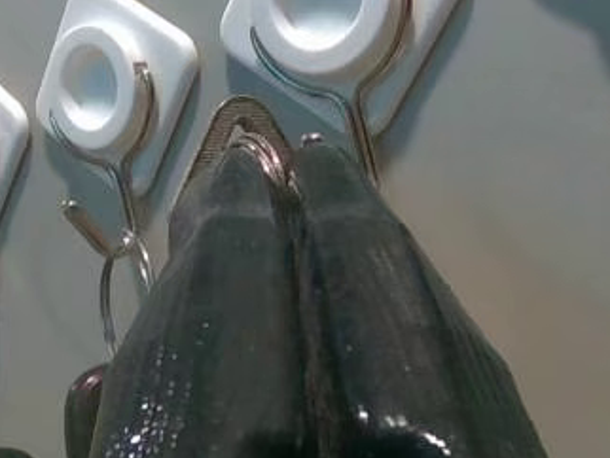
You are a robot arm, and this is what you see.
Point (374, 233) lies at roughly 0.075 m from the camera.
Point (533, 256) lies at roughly 0.127 m from the camera.
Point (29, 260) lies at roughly 0.203 m from the camera.
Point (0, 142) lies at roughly 0.191 m from the camera.
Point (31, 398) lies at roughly 0.212 m from the camera.
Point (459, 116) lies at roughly 0.130 m from the camera.
